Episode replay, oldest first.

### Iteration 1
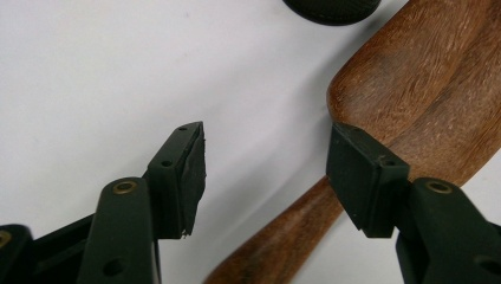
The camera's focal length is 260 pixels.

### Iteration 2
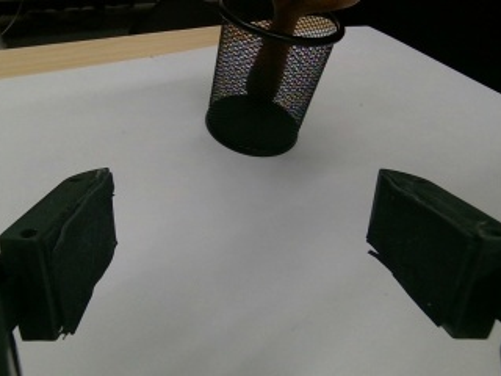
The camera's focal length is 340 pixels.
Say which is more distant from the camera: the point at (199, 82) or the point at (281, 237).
The point at (199, 82), it's more distant.
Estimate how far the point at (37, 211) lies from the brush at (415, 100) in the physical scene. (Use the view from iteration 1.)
Straight line: 8.0 inches.
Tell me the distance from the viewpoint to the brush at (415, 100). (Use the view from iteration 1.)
That's 4.8 inches.
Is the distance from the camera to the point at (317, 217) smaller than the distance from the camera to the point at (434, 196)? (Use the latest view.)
No
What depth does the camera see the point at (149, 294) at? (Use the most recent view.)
7.1 inches from the camera.
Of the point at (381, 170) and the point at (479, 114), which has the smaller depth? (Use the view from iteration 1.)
It looks like the point at (381, 170) is nearer.
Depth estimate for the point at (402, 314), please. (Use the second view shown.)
Roughly 8.2 inches from the viewpoint.
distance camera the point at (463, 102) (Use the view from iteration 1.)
4.7 inches, roughly.
